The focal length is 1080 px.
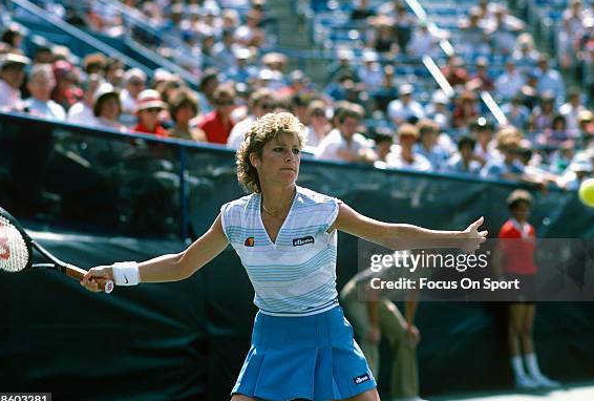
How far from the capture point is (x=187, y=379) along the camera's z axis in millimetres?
7607

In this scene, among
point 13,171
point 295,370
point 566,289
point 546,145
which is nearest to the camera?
point 295,370

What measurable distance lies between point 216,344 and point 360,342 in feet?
3.82

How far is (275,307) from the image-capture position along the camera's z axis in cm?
450

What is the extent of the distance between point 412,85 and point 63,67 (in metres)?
7.00

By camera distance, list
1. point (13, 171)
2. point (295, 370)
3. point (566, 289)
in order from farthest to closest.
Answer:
point (566, 289)
point (13, 171)
point (295, 370)

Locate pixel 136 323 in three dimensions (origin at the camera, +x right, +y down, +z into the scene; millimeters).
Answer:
(-1096, 844, 7369)

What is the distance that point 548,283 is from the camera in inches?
357

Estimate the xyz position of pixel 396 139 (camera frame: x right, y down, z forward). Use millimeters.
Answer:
(1154, -714, 12511)

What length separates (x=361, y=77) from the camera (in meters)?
15.1

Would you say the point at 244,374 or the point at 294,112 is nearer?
the point at 244,374

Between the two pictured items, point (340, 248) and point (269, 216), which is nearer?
point (269, 216)

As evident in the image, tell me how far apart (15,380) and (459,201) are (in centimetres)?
391

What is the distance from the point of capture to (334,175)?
324 inches

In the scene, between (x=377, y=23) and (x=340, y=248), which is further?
(x=377, y=23)

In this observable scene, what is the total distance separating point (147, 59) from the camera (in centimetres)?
1406

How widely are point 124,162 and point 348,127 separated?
6.83 ft

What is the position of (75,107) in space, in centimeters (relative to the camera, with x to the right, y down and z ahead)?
(-180, -75, 871)

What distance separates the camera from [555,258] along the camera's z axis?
8.99m

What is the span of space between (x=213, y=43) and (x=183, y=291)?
784 centimetres

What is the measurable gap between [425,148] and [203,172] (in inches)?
124

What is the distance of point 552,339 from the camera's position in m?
9.33

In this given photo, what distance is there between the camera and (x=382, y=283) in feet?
27.1
